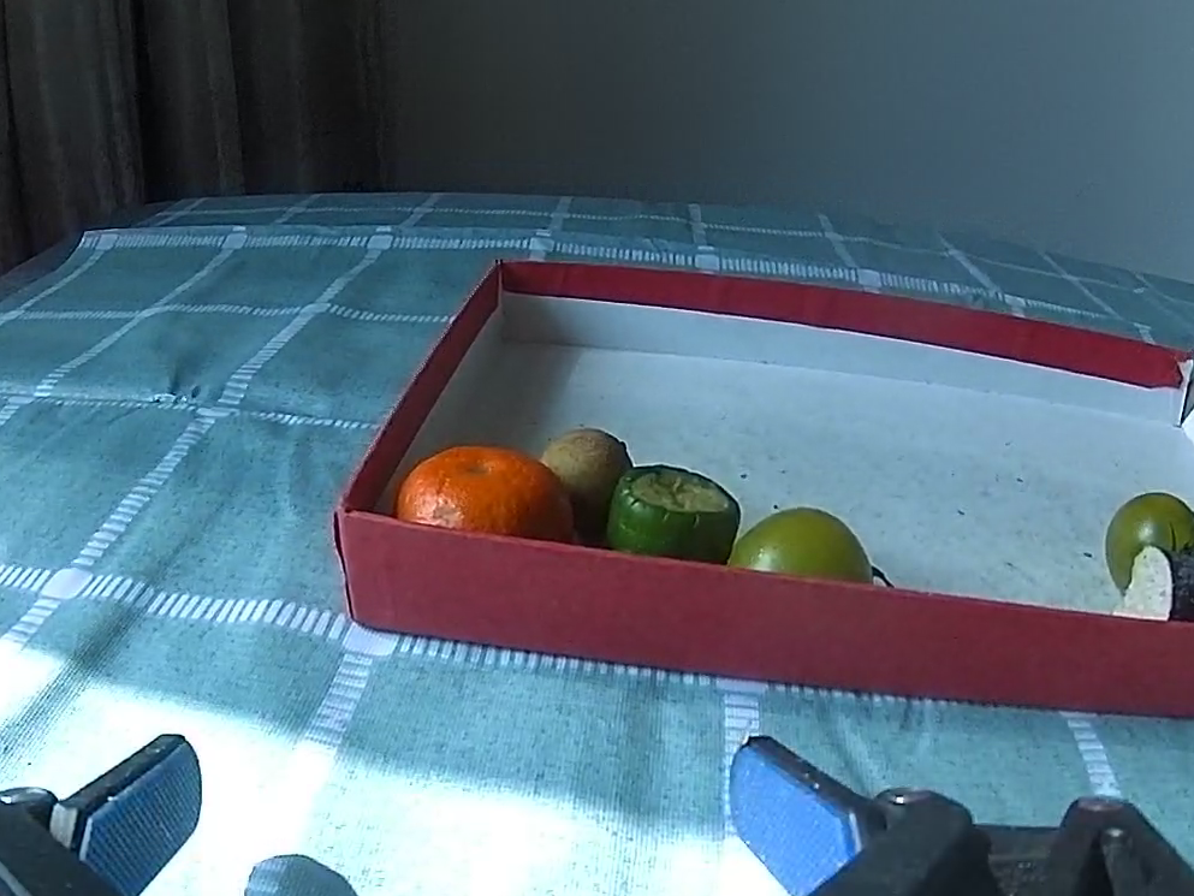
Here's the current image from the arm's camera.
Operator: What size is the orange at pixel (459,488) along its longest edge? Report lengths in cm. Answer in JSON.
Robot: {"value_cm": 3.9}
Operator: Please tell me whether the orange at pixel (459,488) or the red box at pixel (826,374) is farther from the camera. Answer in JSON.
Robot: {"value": "red box"}
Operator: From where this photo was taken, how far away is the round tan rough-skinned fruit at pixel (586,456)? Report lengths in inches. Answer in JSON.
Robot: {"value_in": 9.0}
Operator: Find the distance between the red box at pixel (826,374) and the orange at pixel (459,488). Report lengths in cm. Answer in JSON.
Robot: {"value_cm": 19.1}
